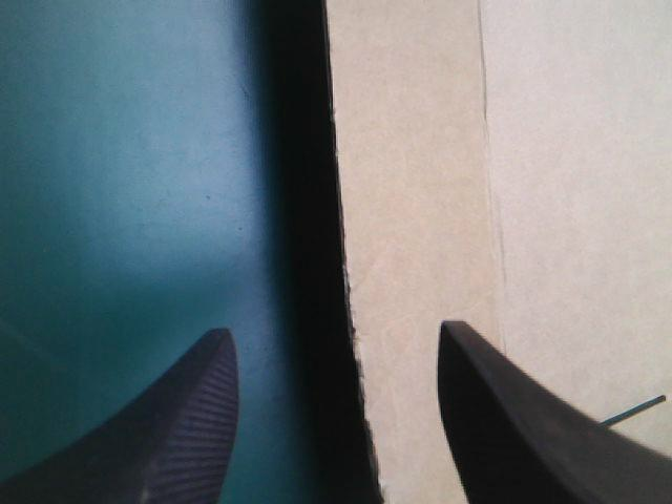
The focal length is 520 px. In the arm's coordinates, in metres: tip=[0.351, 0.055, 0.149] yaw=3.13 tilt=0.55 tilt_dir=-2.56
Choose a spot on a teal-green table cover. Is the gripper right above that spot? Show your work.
Teal-green table cover: at (126, 188)
Where the gripper would land: (244, 304)
Error right in the image: about -0.036 m
Error up in the image: about 0.042 m
Image right, in the arm's axes = (cos(yaw), sin(yaw)) = (cos(3.13), sin(3.13)) = (-1.000, 0.012)
Image up, in the arm's axes = (-sin(yaw), cos(yaw)) = (-0.012, -1.000)
Move = error right * image right + error up * image up = -0.036 * (-1.000, 0.012) + 0.042 * (-0.012, -1.000) = (0.035, -0.042) m
Target = tip + move = (0.351, 0.055) + (0.035, -0.042) = (0.386, 0.013) m
Length of the move = sqrt(0.035^2 + (-0.042)^2) = 0.055 m
Lined up (within 0.02 m)? 0.055 >= 0.02, so no
